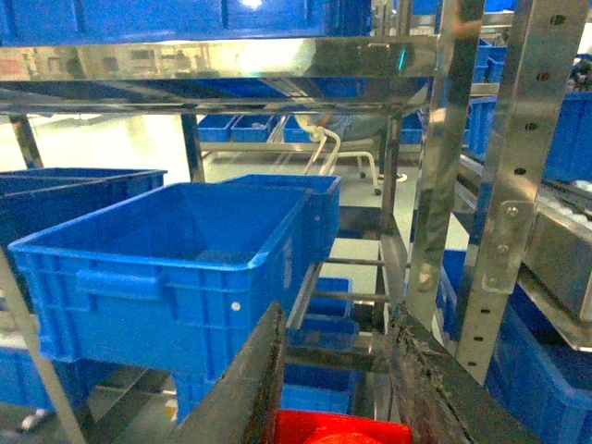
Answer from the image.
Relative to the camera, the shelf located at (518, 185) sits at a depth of forty-one centimetres.
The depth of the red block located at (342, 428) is eight centimetres.
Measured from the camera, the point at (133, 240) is seventy centimetres away.
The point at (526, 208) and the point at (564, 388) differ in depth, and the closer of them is the point at (526, 208).
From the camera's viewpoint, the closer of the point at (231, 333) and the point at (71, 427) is the point at (231, 333).
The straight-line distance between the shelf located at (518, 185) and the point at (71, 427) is ninety-five centimetres.
